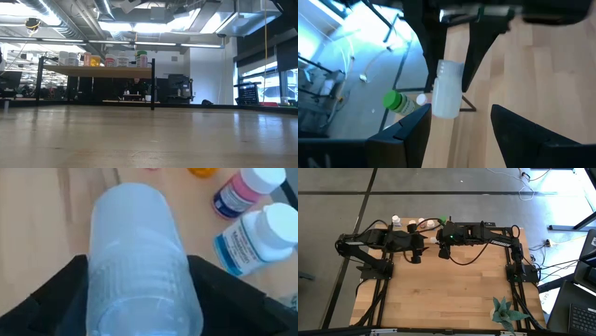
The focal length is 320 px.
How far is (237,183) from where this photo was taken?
335 mm

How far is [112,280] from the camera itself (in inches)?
3.43

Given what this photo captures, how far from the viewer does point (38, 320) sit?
0.065 m

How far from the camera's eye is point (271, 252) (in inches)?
11.63

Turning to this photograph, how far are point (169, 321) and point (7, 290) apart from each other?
0.366 m

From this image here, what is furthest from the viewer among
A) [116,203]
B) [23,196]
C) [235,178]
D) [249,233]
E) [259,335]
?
[23,196]

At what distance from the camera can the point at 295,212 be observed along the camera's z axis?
29.2cm

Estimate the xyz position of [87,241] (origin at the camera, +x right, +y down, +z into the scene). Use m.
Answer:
(-0.093, -0.016, 0.465)

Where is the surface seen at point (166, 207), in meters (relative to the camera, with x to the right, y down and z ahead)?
(0.006, -0.017, 0.121)

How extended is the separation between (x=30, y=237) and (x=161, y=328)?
391 mm

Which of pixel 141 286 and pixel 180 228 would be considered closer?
pixel 141 286

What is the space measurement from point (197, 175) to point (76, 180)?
0.701ft

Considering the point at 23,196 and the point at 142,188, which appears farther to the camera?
the point at 23,196

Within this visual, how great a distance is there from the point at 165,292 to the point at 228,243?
257mm

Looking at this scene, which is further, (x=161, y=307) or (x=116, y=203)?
(x=116, y=203)

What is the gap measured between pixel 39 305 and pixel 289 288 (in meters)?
0.344

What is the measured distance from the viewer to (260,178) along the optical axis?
1.026 ft

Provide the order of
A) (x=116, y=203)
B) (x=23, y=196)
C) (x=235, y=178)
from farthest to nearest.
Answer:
(x=23, y=196) → (x=235, y=178) → (x=116, y=203)

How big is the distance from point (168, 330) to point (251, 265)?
9.52 inches

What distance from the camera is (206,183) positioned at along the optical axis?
0.387 m

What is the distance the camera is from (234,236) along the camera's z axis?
12.64 inches

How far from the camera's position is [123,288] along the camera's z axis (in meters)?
0.084

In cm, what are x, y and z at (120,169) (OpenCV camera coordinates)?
(-3.3, -9.5, 35.4)
